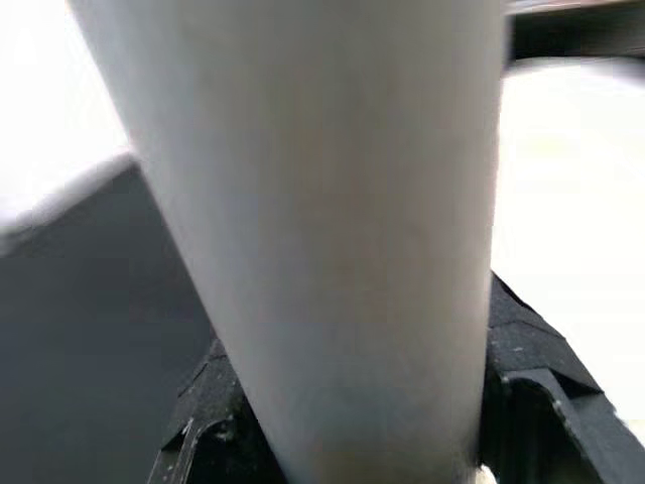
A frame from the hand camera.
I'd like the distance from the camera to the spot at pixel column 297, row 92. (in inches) 1.5in
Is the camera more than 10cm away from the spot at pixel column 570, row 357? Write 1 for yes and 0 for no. 0
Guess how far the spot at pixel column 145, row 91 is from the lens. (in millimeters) 43mm
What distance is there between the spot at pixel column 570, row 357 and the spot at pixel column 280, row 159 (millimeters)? 52mm
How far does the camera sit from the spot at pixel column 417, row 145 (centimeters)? 4.3cm
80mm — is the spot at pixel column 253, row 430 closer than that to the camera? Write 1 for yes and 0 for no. 1
